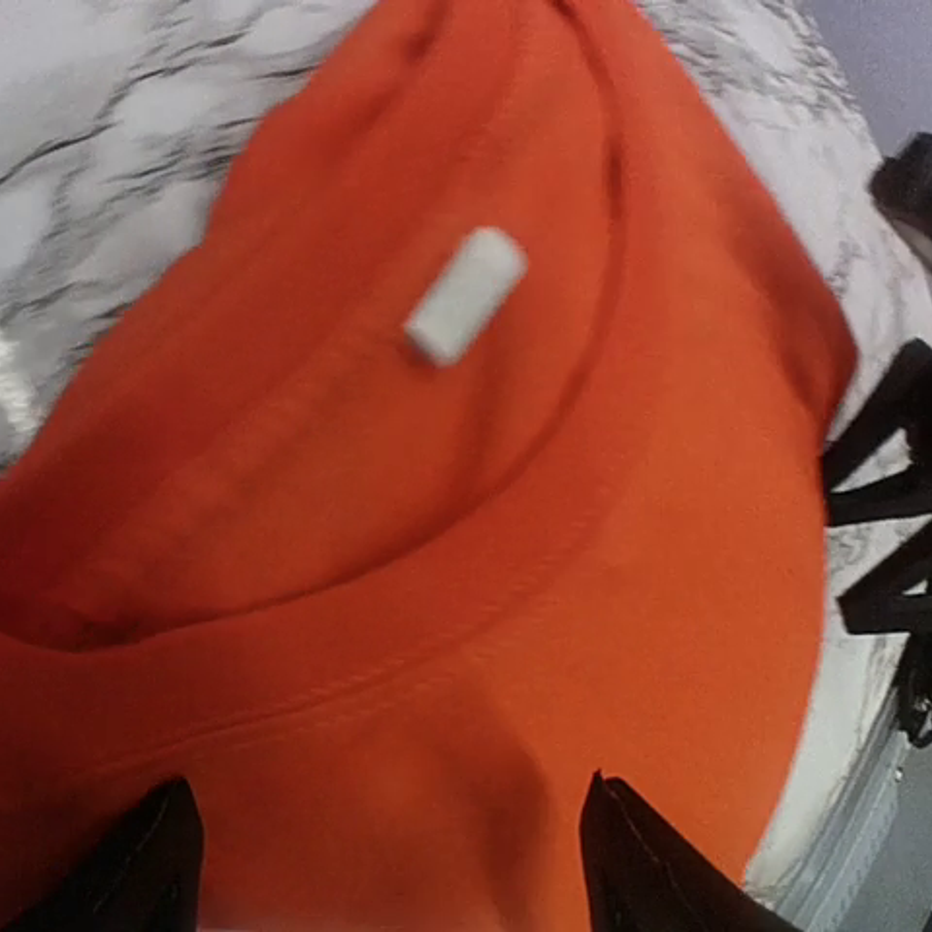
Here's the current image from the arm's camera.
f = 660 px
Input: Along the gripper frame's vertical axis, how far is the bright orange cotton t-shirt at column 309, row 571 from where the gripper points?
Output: Move 0.028 meters up.
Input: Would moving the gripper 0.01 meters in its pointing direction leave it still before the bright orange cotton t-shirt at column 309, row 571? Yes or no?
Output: Yes.
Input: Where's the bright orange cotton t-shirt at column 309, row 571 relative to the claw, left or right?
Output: From what I can see, left.
